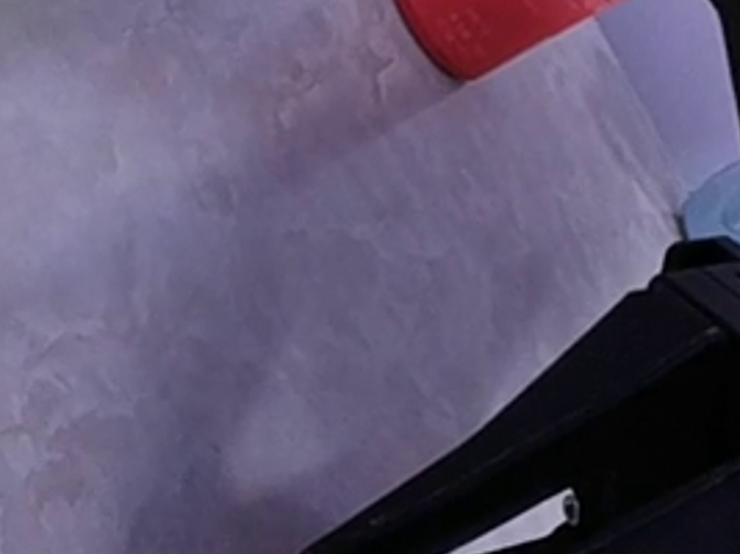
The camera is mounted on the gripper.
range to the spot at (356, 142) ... 10.0 in.
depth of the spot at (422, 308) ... 9.7 in.
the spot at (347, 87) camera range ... 10.4 in.
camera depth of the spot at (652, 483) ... 6.0 in.
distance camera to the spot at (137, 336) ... 6.4 in.
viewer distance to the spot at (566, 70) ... 17.9 in.
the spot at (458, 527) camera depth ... 5.6 in.
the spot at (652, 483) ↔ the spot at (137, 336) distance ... 3.5 in.
